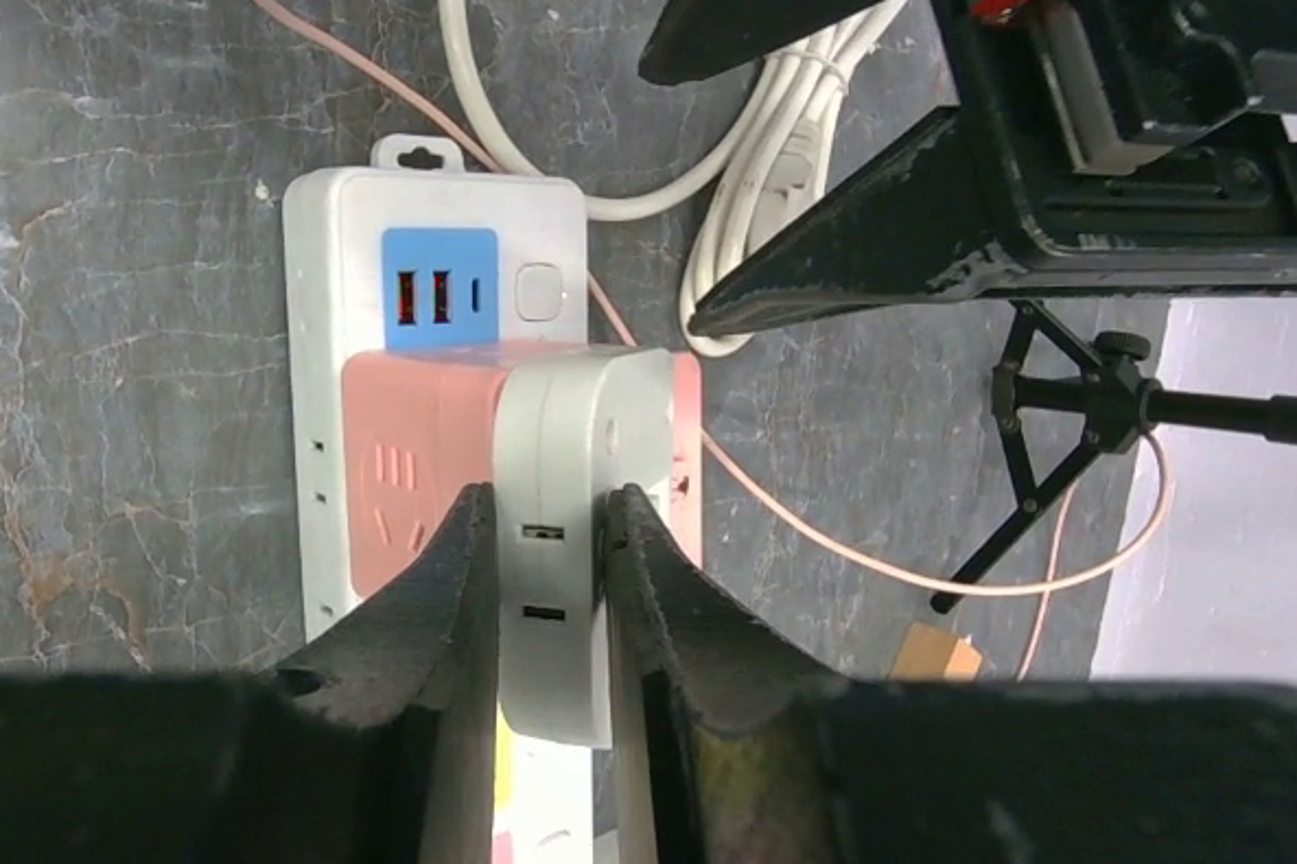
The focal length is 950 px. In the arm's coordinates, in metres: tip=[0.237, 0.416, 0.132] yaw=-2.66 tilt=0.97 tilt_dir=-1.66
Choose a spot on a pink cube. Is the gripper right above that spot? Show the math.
Pink cube: at (399, 462)
Where the gripper would land: (267, 414)
Offset right in the picture ≈ 0.009 m
Offset up in the picture ≈ -0.006 m
Picture right, in the arm's axes = (cos(yaw), sin(yaw)) = (cos(-2.66), sin(-2.66)) = (-0.886, -0.463)
Picture up, in the arm's axes = (-sin(yaw), cos(yaw)) = (0.463, -0.886)
Move = offset right × picture right + offset up × picture up = 0.009 × (-0.886, -0.463) + (-0.006) × (0.463, -0.886) = (-0.011, 0.001) m
Target = tip + move = (0.237, 0.416) + (-0.011, 0.001) = (0.226, 0.417) m
Length of the move = √((-0.011)² + 0.001²) = 0.011 m
Lined up (within 0.02 m)? 0.011 < 0.02, so yes
